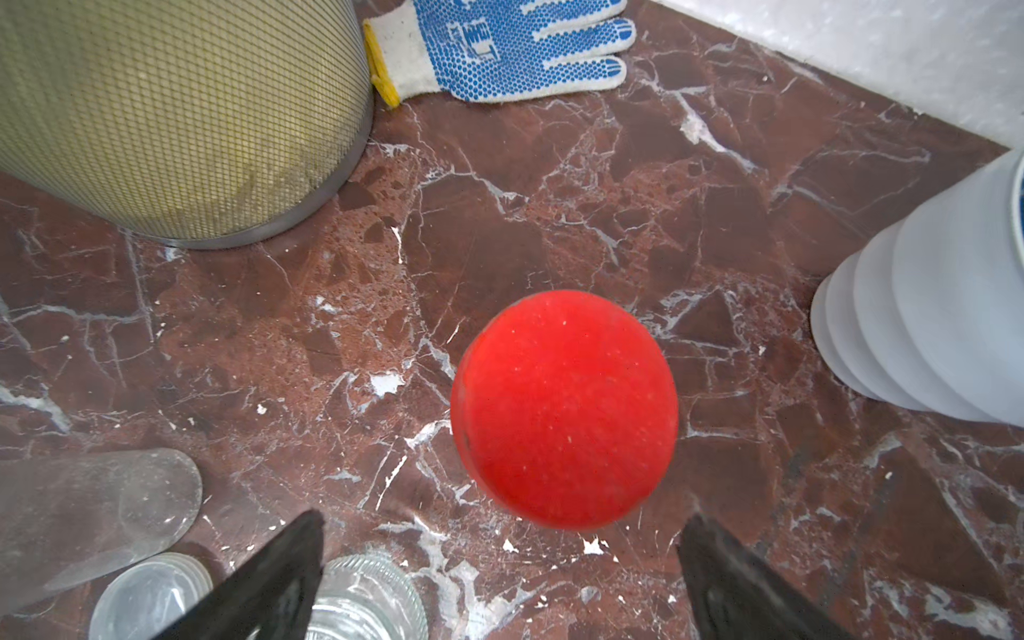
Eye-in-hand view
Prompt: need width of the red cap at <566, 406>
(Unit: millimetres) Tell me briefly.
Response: The red cap at <566, 406> is roughly 64 millimetres across.

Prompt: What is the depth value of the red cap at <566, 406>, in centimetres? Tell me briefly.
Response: The red cap at <566, 406> lies at roughly 10.3 centimetres from the camera.

